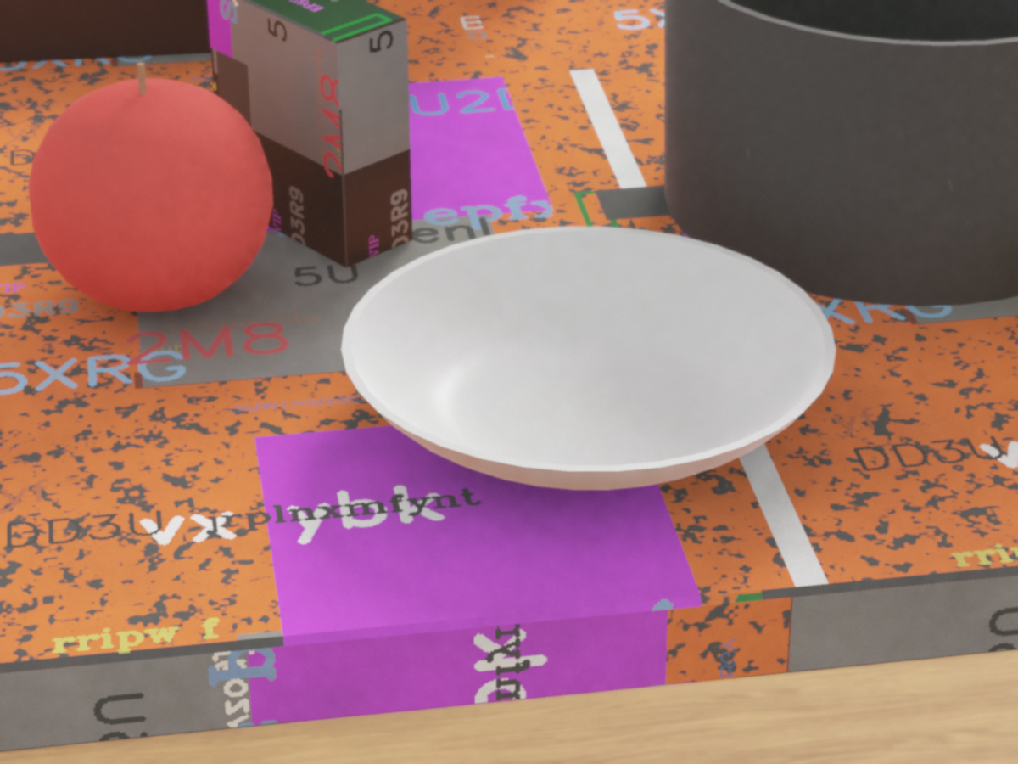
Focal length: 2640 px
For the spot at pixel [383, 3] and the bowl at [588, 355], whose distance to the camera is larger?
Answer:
The spot at pixel [383, 3].
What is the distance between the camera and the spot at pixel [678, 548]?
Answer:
Maybe 75.7 cm.
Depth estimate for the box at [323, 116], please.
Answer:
Around 88.1 cm.
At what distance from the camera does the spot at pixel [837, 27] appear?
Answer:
Estimated at 100.3 cm.
